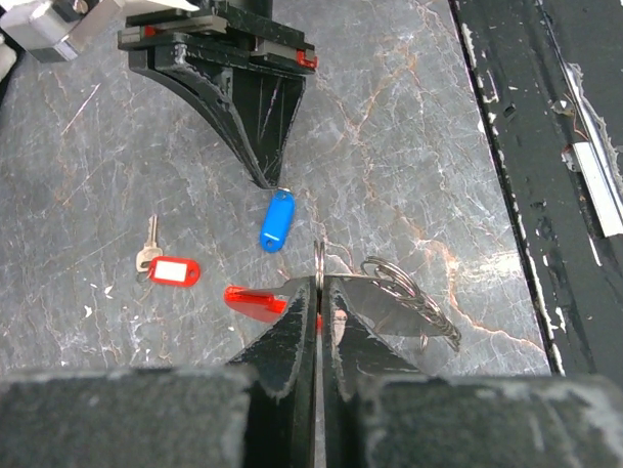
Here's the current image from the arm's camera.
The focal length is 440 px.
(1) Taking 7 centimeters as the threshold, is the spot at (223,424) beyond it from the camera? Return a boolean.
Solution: False
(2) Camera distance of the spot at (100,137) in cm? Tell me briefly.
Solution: Estimated at 45.6 centimeters.
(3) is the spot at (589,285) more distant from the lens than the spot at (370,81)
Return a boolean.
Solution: False
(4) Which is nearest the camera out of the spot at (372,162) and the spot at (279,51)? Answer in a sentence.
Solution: The spot at (279,51) is closer.
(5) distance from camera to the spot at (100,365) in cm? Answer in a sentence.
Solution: The spot at (100,365) sits about 36.4 centimeters away.
